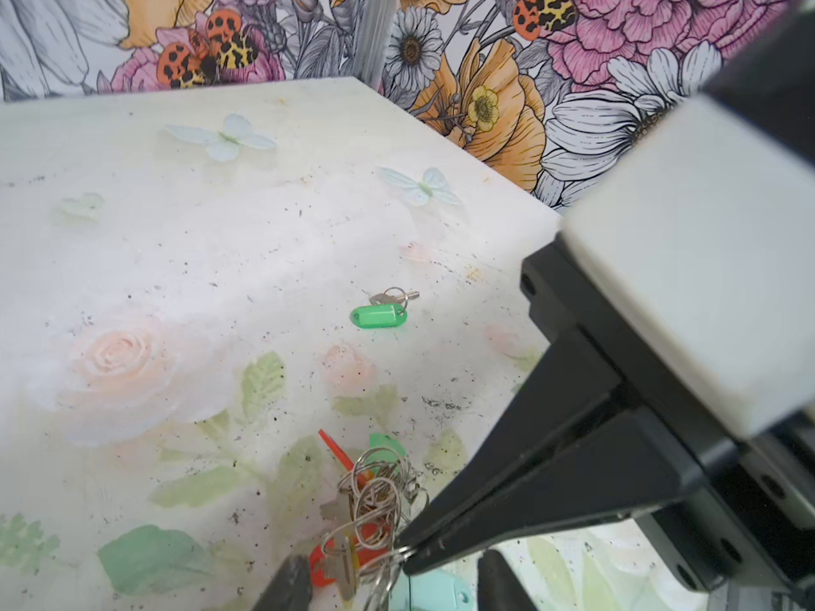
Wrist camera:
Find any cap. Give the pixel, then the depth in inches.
I can't spot any cap.

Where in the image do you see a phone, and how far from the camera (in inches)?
I can't spot any phone.

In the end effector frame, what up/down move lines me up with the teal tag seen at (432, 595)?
5.6 inches down.

